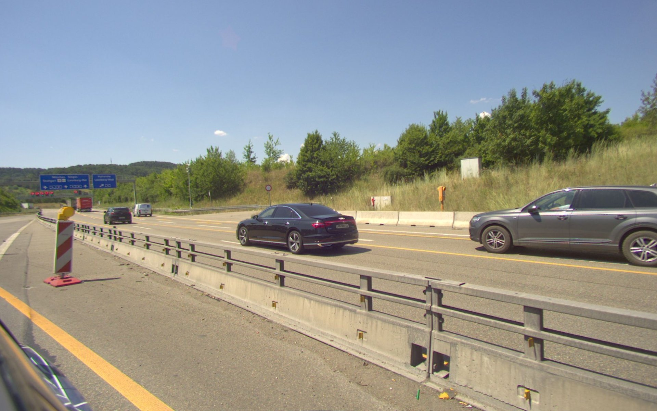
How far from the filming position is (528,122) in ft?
69.3

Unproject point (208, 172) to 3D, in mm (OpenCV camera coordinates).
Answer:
(-19145, -5224, 56872)

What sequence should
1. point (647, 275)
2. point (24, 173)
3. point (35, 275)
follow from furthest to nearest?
point (24, 173) → point (35, 275) → point (647, 275)

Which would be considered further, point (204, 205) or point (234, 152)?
point (234, 152)

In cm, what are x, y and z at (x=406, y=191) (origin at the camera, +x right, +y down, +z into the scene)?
(615, -89, 2536)

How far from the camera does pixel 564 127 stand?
2020cm

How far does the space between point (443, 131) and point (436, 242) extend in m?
32.7

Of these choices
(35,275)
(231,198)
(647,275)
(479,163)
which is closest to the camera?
(647,275)

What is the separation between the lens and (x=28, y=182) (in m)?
76.2

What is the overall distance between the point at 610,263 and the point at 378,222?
4.99m

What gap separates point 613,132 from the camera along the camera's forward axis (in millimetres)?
33079

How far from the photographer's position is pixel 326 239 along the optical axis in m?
9.10

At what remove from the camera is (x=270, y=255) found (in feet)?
32.1

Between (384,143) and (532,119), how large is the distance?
33.9 meters

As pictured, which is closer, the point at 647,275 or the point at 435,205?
the point at 647,275

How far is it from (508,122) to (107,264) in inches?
894

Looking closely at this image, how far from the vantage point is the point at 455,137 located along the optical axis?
131 feet

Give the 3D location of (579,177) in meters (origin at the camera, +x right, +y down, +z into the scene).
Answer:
(13.02, -1.34, 17.34)

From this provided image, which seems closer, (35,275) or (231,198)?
(35,275)

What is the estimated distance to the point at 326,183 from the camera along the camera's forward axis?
163ft

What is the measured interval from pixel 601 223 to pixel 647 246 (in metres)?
0.87

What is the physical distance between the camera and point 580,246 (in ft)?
25.8

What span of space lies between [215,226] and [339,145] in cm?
3256
